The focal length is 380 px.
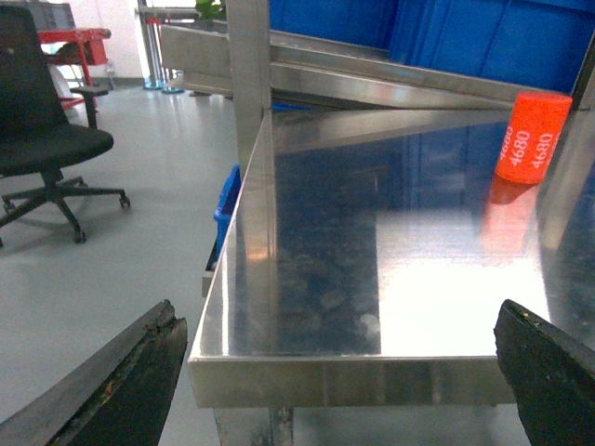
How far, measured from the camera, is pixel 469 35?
0.70 meters

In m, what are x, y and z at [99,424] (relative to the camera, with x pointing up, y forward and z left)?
(-0.034, 0.065, 0.036)

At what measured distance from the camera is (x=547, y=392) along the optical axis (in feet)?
0.26

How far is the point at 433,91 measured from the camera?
676 mm

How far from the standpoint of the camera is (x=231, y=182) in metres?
1.09

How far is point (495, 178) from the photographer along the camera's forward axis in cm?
40.0

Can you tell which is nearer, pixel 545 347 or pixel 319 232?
pixel 545 347

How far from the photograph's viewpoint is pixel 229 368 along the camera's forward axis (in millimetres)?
198

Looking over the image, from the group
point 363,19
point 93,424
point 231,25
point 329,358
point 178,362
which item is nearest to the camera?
point 93,424

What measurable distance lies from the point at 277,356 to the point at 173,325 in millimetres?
114

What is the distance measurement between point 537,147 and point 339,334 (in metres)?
0.30

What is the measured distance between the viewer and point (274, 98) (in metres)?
0.69

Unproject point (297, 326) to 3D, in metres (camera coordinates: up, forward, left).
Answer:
(-0.055, 0.213, 0.004)

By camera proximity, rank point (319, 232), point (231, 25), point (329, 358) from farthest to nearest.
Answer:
point (231, 25) > point (319, 232) > point (329, 358)

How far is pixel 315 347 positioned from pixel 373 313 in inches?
1.71

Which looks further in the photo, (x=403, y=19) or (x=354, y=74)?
(x=403, y=19)

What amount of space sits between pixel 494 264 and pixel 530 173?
0.17 m

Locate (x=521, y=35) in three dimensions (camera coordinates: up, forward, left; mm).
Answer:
(369, 699, -411)

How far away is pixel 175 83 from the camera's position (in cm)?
70.9

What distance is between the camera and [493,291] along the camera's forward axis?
0.791 feet

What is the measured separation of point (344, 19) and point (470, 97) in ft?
2.02

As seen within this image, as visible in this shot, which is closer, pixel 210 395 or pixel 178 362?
pixel 178 362

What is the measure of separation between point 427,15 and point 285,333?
2.357ft
